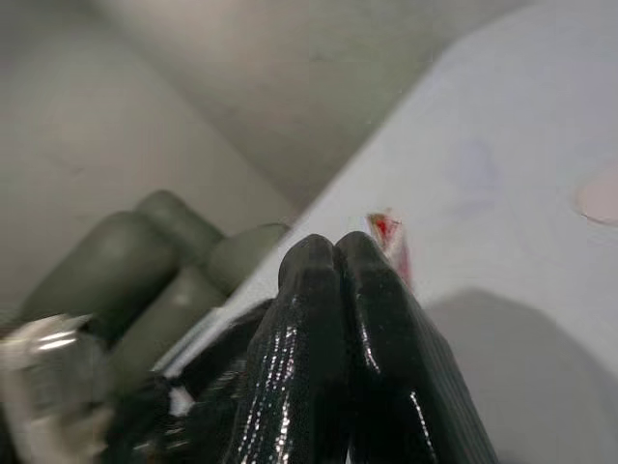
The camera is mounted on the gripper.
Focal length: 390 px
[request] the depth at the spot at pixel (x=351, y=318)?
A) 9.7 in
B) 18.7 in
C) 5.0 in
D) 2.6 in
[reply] D
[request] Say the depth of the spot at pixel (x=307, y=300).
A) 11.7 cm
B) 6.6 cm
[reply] B
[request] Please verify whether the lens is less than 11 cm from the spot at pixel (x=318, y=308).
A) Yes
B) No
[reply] A
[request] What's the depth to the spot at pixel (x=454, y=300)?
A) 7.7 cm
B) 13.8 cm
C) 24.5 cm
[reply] C
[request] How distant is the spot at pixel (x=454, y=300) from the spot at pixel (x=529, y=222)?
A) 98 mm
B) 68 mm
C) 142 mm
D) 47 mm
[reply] B
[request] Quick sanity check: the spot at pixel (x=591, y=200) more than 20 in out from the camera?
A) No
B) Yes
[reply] A
